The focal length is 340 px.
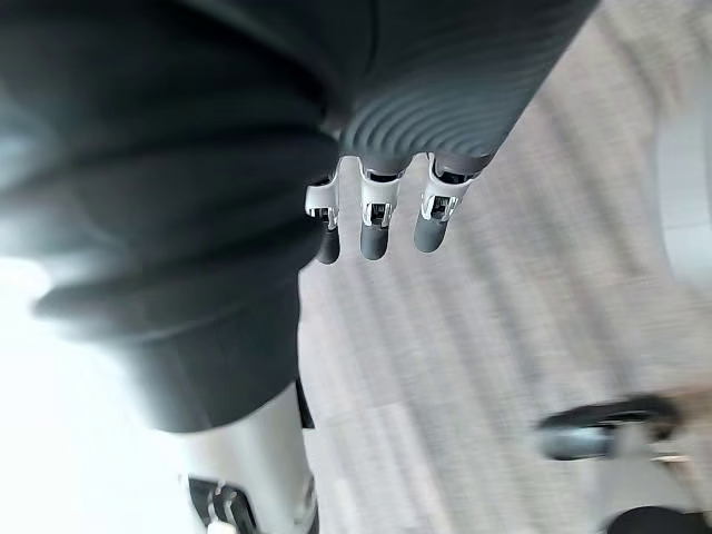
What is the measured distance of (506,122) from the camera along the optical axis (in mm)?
92

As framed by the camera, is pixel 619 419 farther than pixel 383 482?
No

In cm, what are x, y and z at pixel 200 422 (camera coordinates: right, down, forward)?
(-2.8, 2.7, 6.4)

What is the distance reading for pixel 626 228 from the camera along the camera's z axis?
1.582 ft

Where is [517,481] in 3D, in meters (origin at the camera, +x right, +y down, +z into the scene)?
(0.284, 0.335, 0.559)

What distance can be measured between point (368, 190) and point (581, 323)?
0.506 meters

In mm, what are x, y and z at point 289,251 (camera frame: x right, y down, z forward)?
(-11, -6, 65)

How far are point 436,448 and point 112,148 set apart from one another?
2.289 feet

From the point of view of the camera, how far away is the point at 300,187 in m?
0.063

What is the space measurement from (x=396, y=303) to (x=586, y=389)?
1.075 ft

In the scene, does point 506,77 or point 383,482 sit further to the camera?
point 383,482

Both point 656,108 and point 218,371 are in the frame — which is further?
point 656,108

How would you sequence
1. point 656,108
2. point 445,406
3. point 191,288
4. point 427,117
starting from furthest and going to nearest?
point 445,406 > point 656,108 > point 427,117 > point 191,288

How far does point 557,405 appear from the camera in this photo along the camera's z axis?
1.731 ft

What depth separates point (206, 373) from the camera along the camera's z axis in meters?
0.061

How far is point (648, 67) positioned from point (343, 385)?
0.728m

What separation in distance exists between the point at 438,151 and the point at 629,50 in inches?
23.98

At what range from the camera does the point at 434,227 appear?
0.173m

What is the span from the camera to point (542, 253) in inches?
21.01

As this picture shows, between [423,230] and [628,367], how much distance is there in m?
0.499

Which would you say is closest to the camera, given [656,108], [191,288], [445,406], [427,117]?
[191,288]

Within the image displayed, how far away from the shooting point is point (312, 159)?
0.205ft

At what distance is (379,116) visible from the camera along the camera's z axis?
7.9 cm
